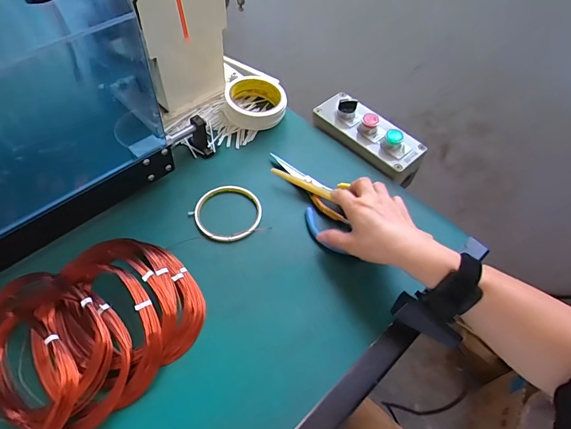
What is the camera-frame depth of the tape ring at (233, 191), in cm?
51.2
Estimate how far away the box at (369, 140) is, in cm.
61.4
